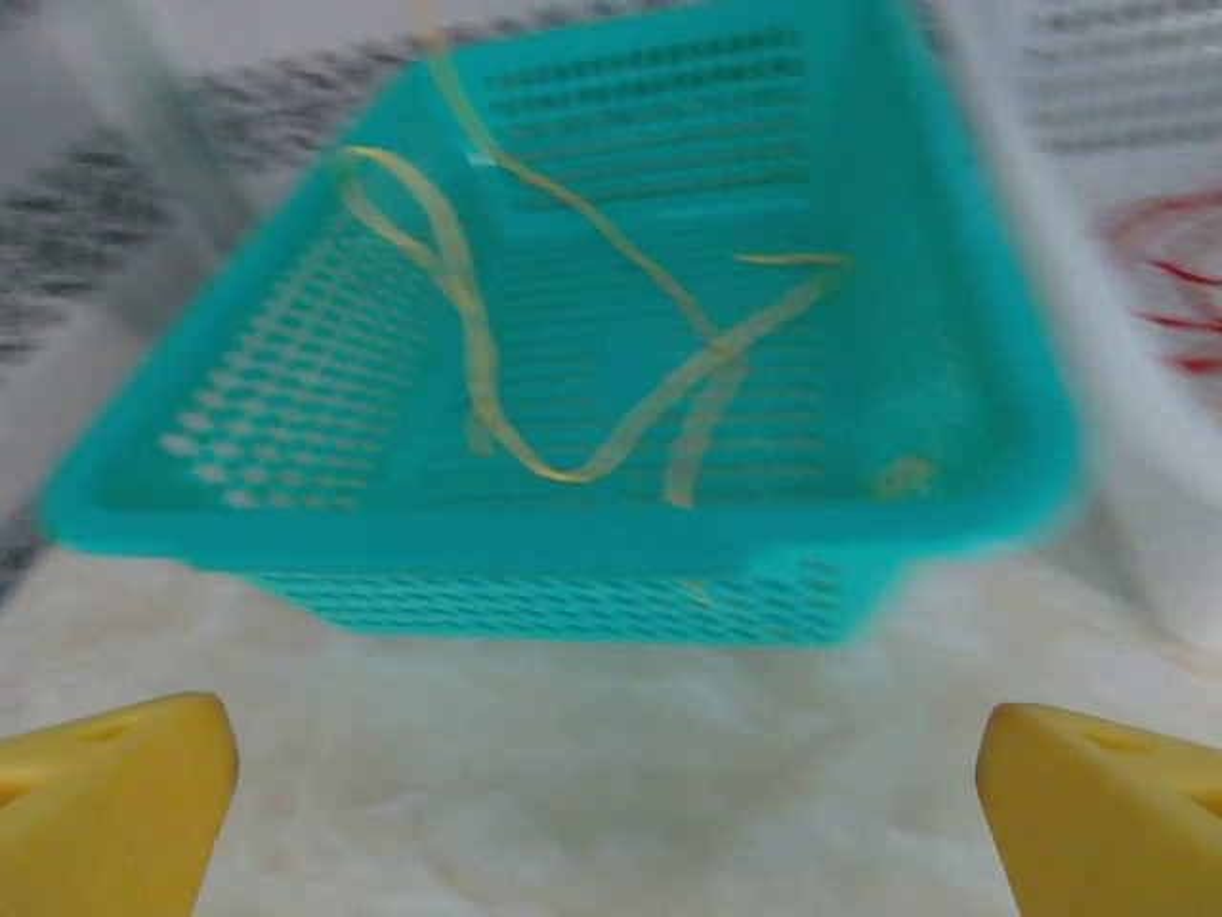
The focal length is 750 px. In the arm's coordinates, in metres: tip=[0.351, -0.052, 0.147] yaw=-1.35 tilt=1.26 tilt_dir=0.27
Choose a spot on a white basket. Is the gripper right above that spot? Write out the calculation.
White basket: pixel (1096, 115)
Going straight down, the gripper lands: below the image
Error right in the image ≈ 0.236 m
Error up in the image ≈ 0.344 m
Image right, in the arm's axes = (cos(yaw), sin(yaw)) = (cos(-1.35), sin(-1.35)) = (0.219, -0.976)
Image up, in the arm's axes = (-sin(yaw), cos(yaw)) = (0.976, 0.219)
Move = error right × image right + error up × image up = 0.236 × (0.219, -0.976) + 0.344 × (0.976, 0.219) = (0.387, -0.155) m
Goal = tip + move = (0.351, -0.052) + (0.387, -0.155) = (0.738, -0.207) m
Distance to move = √(0.387² + (-0.155)²) = 0.417 m
Lined up (within 0.02 m)? 0.417 ≥ 0.02, so no
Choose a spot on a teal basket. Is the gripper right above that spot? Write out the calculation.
Teal basket: pixel (287, 447)
Going straight down, the gripper lands: below the image
Error right in the image ≈ -0.132 m
Error up in the image ≈ 0.162 m
Image right, in the arm's axes = (cos(yaw), sin(yaw)) = (cos(-1.35), sin(-1.35)) = (0.219, -0.976)
Image up, in the arm's axes = (-sin(yaw), cos(yaw)) = (0.976, 0.219)
Move = error right × image right + error up × image up = -0.132 × (0.219, -0.976) + 0.162 × (0.976, 0.219) = (0.129, 0.164) m
Goal = tip + move = (0.351, -0.052) + (0.129, 0.164) = (0.480, 0.112) m
Distance to move = √(0.129² + 0.164²) = 0.209 m
Lined up (within 0.02 m)? 0.209 ≥ 0.02, so no
